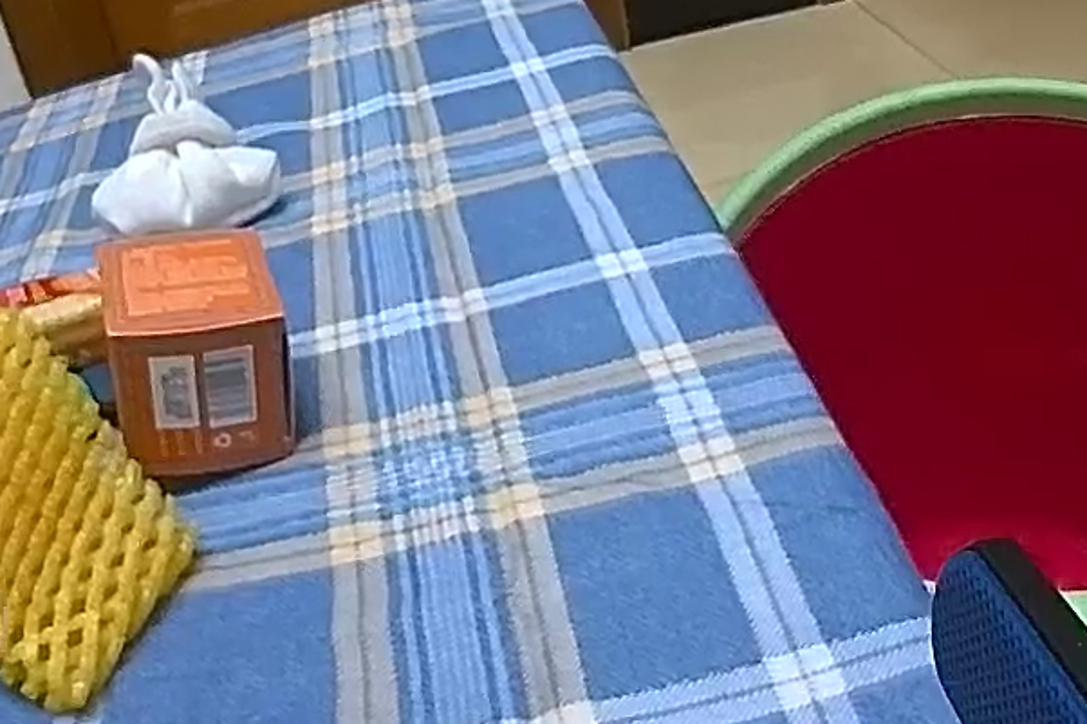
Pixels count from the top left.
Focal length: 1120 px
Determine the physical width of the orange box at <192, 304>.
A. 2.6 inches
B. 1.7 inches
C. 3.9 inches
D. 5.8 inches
B
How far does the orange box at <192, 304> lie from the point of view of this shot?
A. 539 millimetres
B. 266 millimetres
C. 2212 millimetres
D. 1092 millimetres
B
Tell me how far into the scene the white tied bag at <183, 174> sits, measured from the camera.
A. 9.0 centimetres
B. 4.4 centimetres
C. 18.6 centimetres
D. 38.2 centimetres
D
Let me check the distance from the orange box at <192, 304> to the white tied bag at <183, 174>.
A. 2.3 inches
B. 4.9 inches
B
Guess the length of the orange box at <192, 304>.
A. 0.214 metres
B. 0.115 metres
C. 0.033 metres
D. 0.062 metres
D
